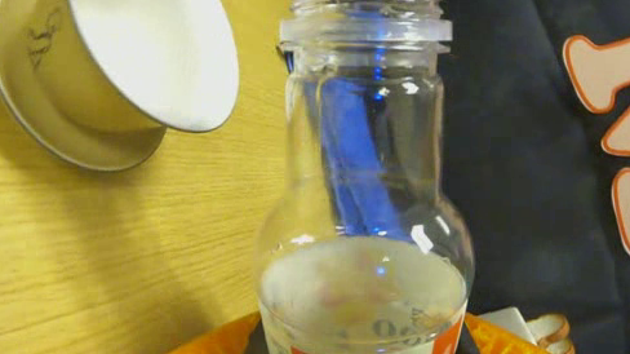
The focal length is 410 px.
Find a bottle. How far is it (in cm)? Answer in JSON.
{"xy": [363, 264], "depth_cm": 8.9}
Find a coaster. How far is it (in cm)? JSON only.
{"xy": [76, 147], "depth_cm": 13.5}
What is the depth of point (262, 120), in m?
0.355
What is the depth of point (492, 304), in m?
0.543
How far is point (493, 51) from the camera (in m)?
0.578
